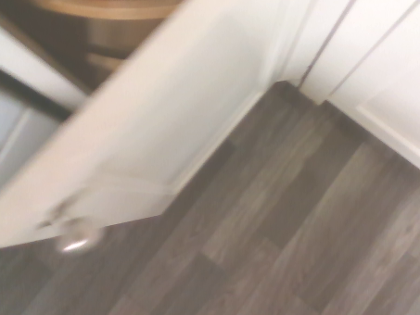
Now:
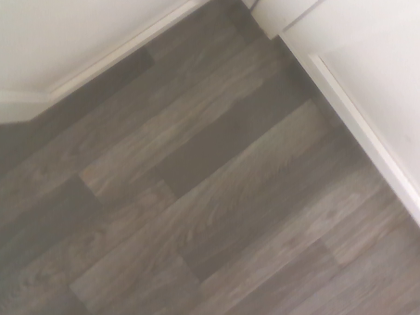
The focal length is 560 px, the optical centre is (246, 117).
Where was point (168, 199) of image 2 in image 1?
[275, 252]
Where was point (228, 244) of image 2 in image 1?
[333, 276]
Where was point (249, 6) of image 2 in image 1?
[297, 84]
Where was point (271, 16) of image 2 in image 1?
[316, 86]
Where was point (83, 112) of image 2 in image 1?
[192, 200]
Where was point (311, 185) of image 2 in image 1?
[385, 210]
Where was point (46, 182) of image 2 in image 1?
[178, 263]
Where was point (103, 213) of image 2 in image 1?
[228, 277]
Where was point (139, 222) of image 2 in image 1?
[258, 277]
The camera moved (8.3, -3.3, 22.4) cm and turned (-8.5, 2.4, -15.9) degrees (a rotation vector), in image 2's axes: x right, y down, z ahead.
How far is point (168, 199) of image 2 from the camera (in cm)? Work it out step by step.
In image 1: (275, 252)
Lens distortion: small
Without the rotation = (275, 252) rotated by (8.5, -2.4, 15.9) degrees = (225, 167)
Parallax in x = 225 - 168 = 57 px
Pixels from centre = 225 - 246 = -21 px
Depth = (focal length · move right - pixels from centre · move ahead) / parallax = (560 · 8.3 - (-21) · 22.4) / 57 = (4648 - (-470.4)) / 57 = 5118.4 / 57 = 89.8 cm
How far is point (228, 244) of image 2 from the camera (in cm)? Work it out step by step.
In image 1: (333, 276)
Lens distortion: small
Without the rotation = (333, 276) rotated by (8.5, -2.4, 15.9) degrees = (273, 203)
Parallax in x = 273 - 228 = 45 px
Pixels from centre = 273 - 246 = 27 px
Depth = (focal length · move right - pixels from centre · move ahead) / parallax = (560 · 8.3 - 27 · 22.4) / 45 = (4648 - 604.8) / 45 = 4043.2 / 45 = 89.8 cm
